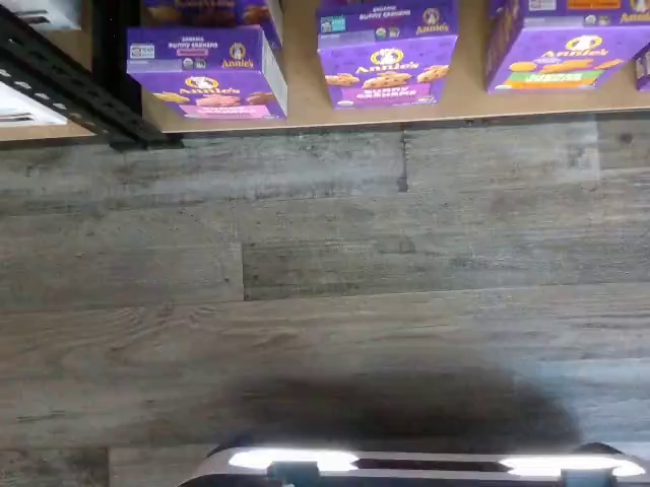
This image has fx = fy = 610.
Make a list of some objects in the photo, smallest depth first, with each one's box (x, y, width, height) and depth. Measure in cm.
purple cracker box: [127, 26, 160, 93]; 62.1 cm
purple cracker box: [318, 0, 140, 109]; 62.8 cm
purple cracker box: [485, 0, 165, 91]; 64.0 cm
black metal shelf: [0, 0, 181, 149]; 68.6 cm

